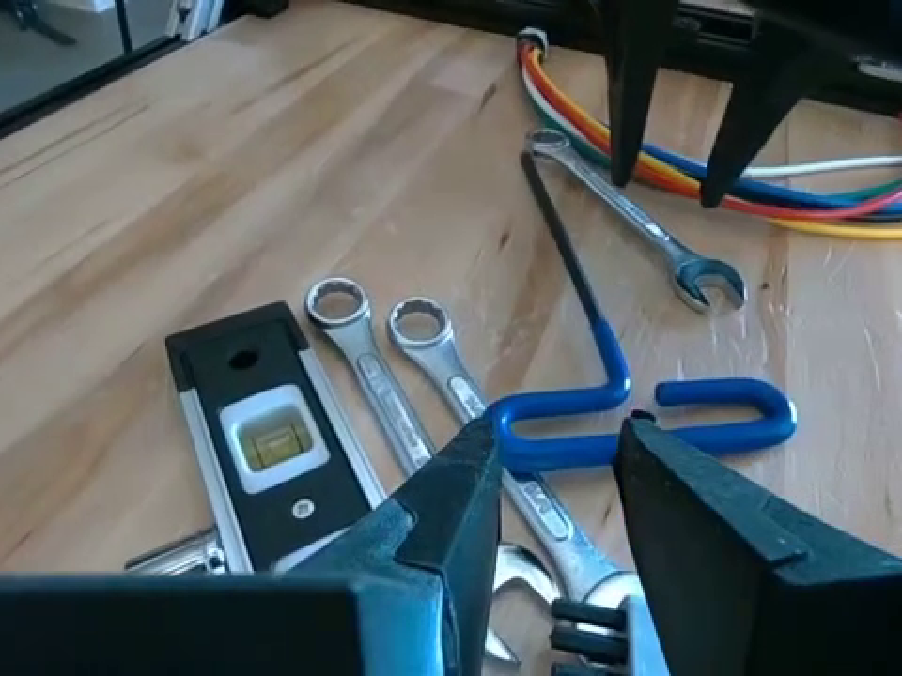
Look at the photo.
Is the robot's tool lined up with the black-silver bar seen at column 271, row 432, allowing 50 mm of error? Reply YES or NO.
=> NO
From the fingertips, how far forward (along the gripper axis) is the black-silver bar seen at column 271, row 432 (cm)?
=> 5.4 cm
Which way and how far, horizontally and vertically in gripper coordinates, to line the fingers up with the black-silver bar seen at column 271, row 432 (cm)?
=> 7.6 cm to the left; 2.8 cm down
